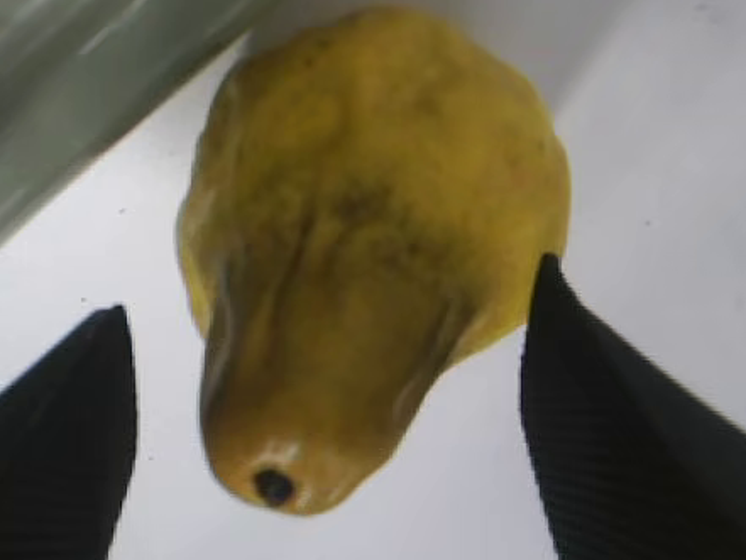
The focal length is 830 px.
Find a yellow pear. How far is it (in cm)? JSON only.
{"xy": [374, 208], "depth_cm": 12.1}
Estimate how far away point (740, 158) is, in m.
0.189
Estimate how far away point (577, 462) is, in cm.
10.5
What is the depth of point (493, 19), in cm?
17.1
